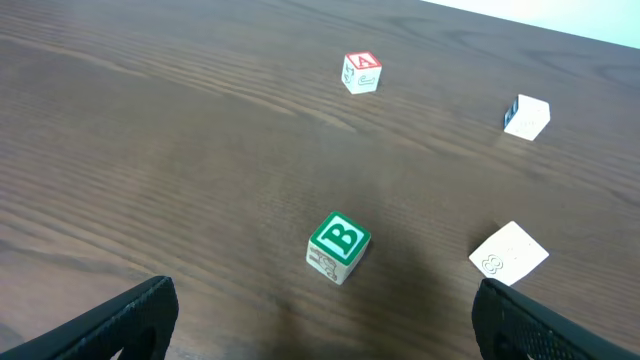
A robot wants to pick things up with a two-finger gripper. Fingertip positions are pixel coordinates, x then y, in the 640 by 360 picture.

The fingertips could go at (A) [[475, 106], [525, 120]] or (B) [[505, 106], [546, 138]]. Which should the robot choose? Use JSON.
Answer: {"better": "B", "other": "finger_hits_object"}

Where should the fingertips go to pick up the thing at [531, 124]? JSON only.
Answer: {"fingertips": [[495, 115], [546, 131]]}

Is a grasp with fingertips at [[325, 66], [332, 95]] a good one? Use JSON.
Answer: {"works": false, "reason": "misses"}

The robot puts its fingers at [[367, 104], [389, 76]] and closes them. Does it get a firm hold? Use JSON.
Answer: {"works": false, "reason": "slips"}

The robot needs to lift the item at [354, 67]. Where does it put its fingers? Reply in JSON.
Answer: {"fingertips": [[332, 84], [386, 76]]}

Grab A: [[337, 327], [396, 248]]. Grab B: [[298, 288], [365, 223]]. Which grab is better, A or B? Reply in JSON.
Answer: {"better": "B", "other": "slips"}

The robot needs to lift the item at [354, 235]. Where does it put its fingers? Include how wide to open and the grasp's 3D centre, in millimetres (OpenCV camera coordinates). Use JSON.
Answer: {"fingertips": [[304, 232], [368, 276]], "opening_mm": 53, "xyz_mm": [8, 50, 222]}

